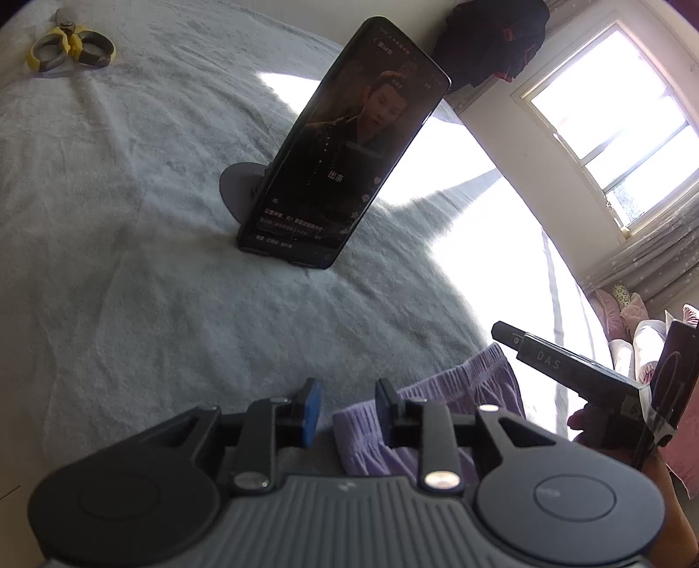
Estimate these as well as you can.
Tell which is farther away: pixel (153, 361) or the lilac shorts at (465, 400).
The lilac shorts at (465, 400).
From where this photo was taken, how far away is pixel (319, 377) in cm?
Around 17.4 cm.
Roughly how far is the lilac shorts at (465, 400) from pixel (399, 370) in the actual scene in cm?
Somewhere around 5.8 cm.
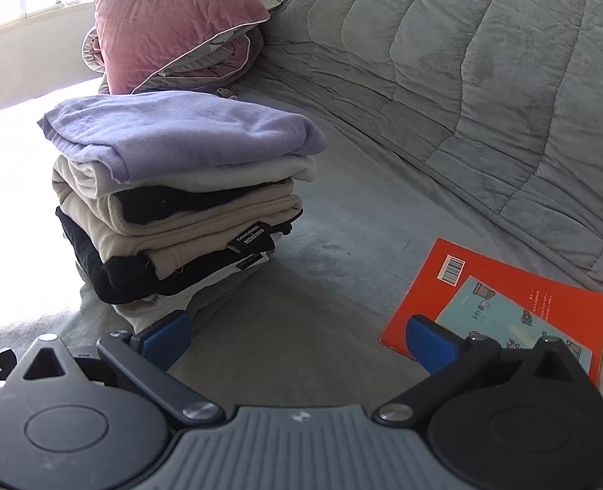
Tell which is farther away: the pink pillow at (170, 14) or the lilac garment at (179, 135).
The pink pillow.
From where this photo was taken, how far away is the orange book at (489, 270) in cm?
Around 30.0 cm.
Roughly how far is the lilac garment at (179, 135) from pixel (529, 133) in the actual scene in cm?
Somewhere around 42.3 cm.
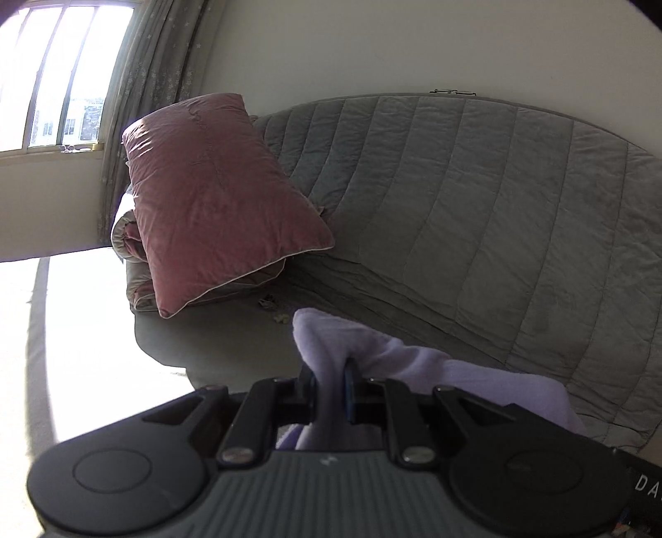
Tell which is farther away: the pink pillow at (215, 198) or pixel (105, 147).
Pixel (105, 147).
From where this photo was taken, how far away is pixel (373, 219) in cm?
Around 77.2 cm.
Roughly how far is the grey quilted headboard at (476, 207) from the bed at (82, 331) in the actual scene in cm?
Somewhere around 90.9 cm.
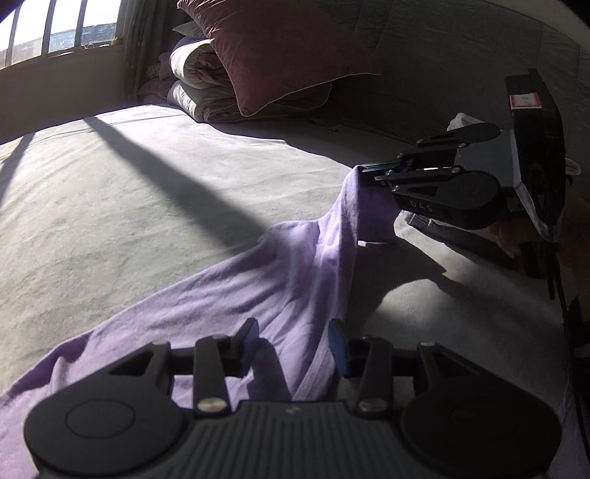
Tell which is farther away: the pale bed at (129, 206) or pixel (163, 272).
The pale bed at (129, 206).
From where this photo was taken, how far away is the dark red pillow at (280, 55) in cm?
Around 54.3 cm.
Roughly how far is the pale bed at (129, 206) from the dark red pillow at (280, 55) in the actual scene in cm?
Somewhere around 54.6 cm.
